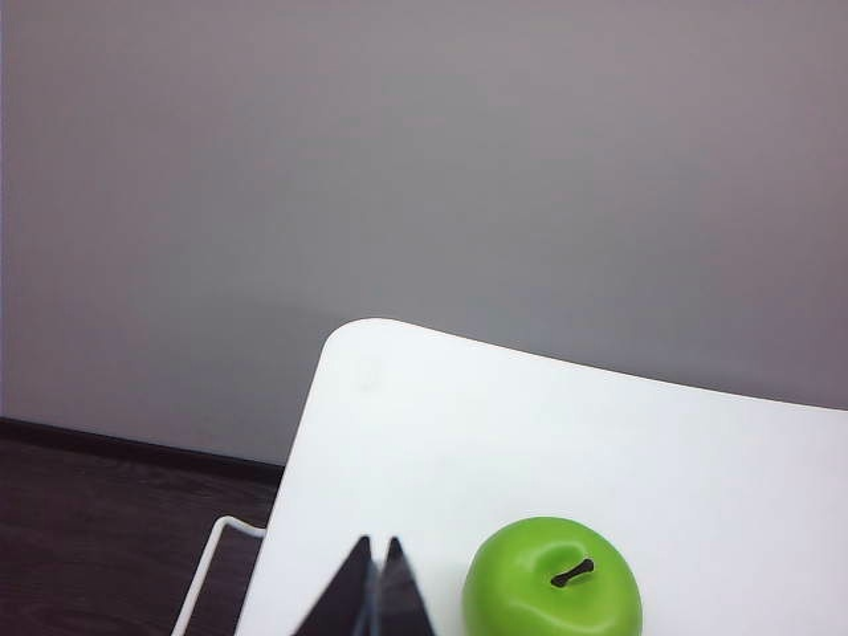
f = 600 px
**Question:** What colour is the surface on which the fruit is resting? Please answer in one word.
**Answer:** White

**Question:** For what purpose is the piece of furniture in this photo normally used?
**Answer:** It is normally used to provide a flat surface on which items may be placed.

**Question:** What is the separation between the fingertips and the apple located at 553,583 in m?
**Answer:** 0.199 m

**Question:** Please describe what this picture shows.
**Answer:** A green apple with a dark stem rests on a white tabletop with a rounded corner, in front of a plain grey wall and above a dark floor, with the dark tips of a gripper visible at the bottom edge.

